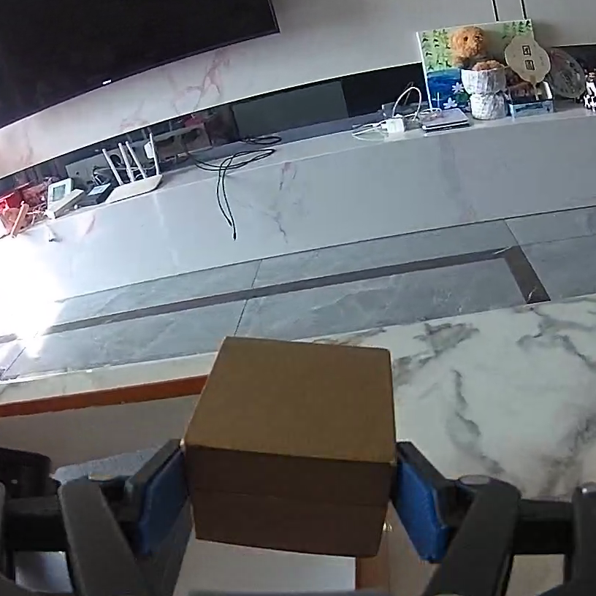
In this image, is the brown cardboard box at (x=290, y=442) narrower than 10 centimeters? Yes
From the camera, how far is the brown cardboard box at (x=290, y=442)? Approx. 12.9 centimeters
